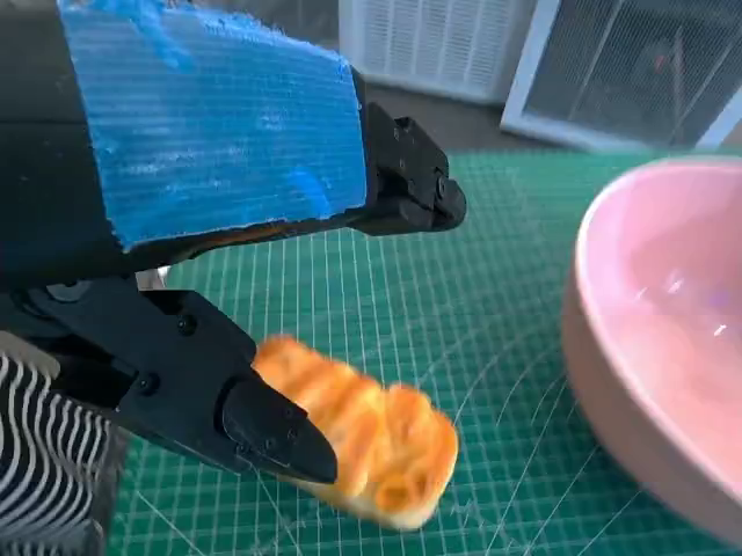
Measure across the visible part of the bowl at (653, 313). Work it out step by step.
Actual size ≈ 15.9 cm
Opposite edges: (652, 163), (652, 492)
Size in the image = 492 − 163 = 329 px
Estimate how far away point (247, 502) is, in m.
0.220
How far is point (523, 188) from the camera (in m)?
0.367
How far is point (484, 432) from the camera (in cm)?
24.6
